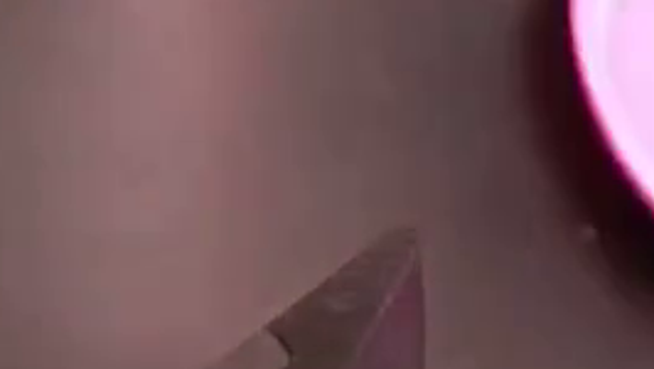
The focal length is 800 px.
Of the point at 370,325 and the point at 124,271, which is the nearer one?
the point at 370,325

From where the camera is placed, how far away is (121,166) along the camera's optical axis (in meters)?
0.21

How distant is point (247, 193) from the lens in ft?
0.71

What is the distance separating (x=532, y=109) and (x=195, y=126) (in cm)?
10.7

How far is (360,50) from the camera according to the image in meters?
0.24

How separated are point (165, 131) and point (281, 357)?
150 mm

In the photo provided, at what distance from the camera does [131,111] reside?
0.21 m

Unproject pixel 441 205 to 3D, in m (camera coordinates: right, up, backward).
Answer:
(0.034, -0.006, -0.235)

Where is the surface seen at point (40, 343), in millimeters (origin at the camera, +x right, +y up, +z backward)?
(-62, -35, -193)

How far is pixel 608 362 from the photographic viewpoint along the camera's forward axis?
0.779ft

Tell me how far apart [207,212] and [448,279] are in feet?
0.23

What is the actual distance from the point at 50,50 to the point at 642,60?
0.19 metres

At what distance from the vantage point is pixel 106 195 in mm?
207

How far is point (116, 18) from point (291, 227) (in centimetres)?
7.1

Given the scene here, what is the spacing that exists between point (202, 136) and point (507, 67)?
102 mm

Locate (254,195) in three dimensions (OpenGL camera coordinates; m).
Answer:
(-0.018, -0.003, -0.218)

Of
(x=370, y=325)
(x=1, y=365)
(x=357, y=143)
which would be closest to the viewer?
(x=370, y=325)

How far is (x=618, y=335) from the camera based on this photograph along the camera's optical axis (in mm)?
242

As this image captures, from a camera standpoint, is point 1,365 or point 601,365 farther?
point 601,365

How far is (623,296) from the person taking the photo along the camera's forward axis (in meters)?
0.25

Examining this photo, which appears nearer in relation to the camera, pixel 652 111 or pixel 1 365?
pixel 1 365

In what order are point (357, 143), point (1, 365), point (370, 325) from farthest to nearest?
point (357, 143) > point (1, 365) > point (370, 325)

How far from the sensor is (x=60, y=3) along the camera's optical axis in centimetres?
21.6
